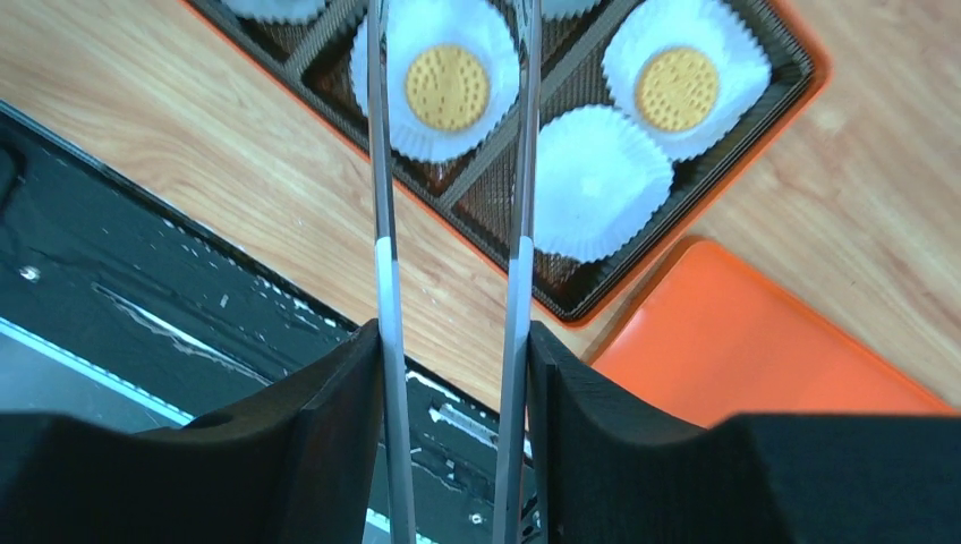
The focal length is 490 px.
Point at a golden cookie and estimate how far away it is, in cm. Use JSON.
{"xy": [449, 84], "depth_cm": 28.2}
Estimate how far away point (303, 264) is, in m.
0.322
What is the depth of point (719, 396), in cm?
36.4
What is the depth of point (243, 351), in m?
0.336
